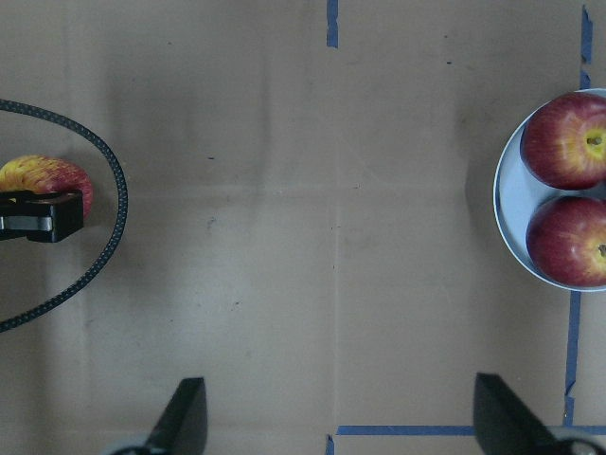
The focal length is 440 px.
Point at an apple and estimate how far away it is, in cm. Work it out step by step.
Position in the image: (562, 147)
Edges: (563, 95), (563, 189)
Span in pixels = 189 - 95 = 94 px
True span: about 7.5 cm
Depth = focal length * true span / span in pixels = 440 * 7.5 / 94 = 35.1 cm
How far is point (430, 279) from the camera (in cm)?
42.0
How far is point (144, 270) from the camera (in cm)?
42.3
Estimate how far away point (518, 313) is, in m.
0.42
